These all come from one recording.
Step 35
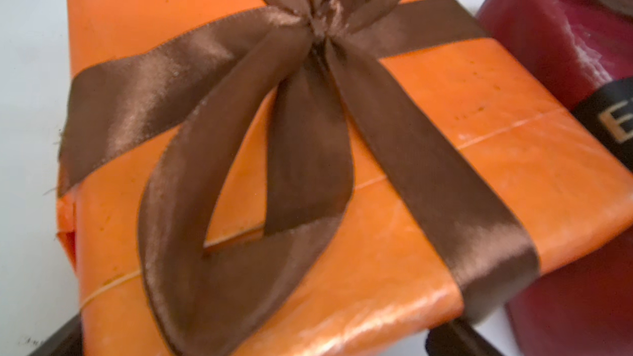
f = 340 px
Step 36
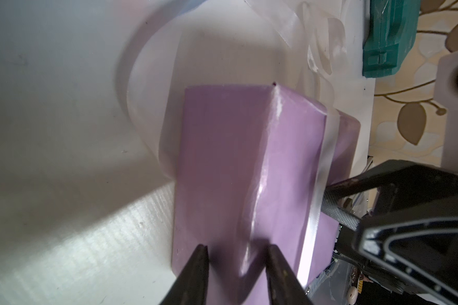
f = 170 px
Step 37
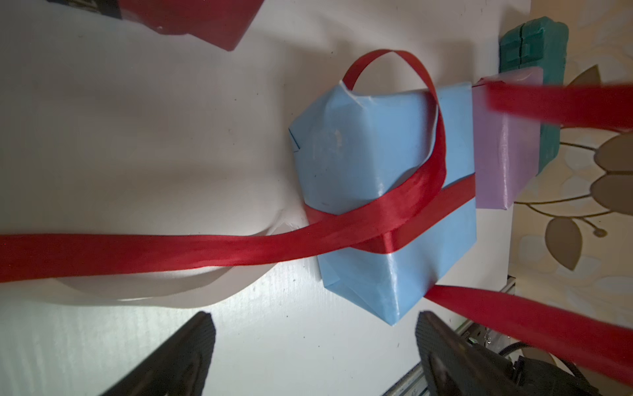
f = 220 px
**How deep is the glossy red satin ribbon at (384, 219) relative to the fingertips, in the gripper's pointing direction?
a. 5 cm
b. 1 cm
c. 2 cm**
a. 5 cm

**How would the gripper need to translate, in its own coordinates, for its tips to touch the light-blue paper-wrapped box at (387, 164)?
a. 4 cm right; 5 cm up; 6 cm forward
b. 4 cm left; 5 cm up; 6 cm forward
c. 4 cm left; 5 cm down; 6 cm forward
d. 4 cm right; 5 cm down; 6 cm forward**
a. 4 cm right; 5 cm up; 6 cm forward

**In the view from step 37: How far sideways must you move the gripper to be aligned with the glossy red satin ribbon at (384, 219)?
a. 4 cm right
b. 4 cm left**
a. 4 cm right

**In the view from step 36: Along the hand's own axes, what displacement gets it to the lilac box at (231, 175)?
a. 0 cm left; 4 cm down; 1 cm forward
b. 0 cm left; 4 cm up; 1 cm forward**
b. 0 cm left; 4 cm up; 1 cm forward

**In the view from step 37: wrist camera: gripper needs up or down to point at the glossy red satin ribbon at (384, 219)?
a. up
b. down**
a. up

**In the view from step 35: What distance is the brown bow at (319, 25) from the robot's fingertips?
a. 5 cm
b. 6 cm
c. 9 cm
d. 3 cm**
c. 9 cm

